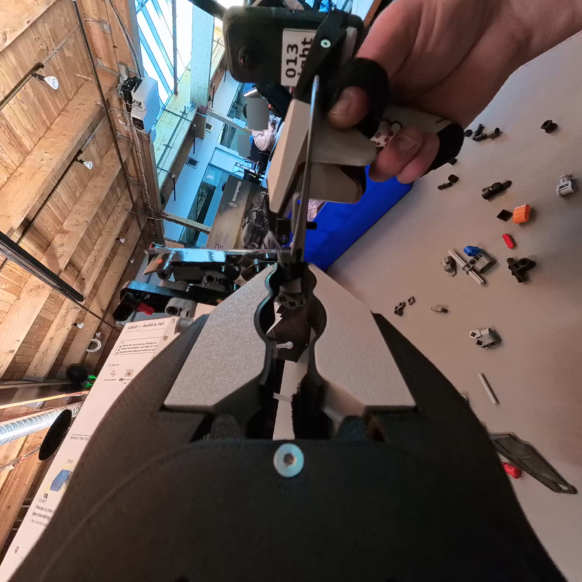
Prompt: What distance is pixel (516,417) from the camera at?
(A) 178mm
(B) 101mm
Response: A

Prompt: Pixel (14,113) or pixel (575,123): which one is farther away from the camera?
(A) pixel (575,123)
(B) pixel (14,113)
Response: B

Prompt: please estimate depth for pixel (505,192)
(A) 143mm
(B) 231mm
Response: B

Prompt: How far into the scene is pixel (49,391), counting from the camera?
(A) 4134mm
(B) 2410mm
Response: A

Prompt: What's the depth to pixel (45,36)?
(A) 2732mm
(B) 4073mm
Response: A

